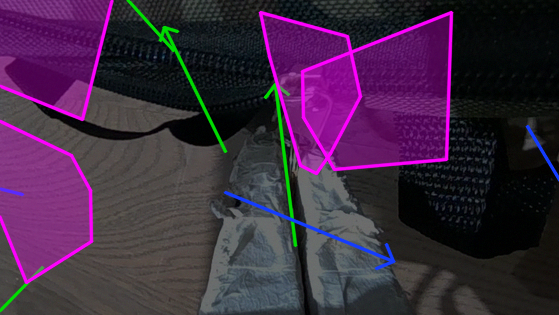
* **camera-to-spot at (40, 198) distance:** 36.7 cm.
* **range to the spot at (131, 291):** 34.0 cm.
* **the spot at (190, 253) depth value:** 30.7 cm.
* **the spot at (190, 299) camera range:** 31.4 cm.
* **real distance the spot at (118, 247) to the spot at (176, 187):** 8.1 cm.
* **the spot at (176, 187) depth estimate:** 30.2 cm.
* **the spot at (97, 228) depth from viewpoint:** 34.3 cm.
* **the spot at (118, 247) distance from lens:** 33.7 cm.
